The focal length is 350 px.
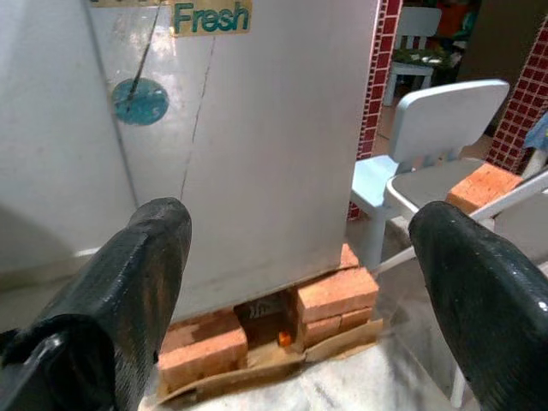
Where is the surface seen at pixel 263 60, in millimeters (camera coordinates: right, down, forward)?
(-14, -204, 507)

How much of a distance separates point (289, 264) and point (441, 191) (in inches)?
16.08

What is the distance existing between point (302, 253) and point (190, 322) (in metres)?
0.320

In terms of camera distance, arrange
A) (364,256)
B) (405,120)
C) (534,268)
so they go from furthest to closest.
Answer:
(364,256) → (405,120) → (534,268)

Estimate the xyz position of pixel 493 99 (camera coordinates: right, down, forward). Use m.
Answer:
(0.563, -0.252, 0.873)

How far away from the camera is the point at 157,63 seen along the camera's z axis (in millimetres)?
452

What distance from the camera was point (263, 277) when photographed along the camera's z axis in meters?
0.762

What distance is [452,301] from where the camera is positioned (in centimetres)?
7.9

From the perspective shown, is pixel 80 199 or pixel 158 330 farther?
pixel 80 199

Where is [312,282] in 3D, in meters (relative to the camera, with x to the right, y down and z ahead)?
(0.099, 0.205, 0.846)

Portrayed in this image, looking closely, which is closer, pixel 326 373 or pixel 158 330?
pixel 158 330

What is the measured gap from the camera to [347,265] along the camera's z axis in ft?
2.911

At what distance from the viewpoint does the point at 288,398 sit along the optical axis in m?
0.802

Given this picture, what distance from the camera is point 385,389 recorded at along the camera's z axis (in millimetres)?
817

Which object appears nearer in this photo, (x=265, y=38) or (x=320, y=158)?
(x=265, y=38)

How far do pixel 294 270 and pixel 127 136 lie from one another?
47.1 centimetres

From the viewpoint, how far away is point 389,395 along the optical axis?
80.7 centimetres

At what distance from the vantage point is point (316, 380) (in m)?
0.835

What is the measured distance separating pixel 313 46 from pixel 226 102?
0.527 ft

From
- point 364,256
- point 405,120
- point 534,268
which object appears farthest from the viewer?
point 364,256

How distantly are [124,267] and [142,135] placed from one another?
18.56 inches

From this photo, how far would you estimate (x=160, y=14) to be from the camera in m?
0.424

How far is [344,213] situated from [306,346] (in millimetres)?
357
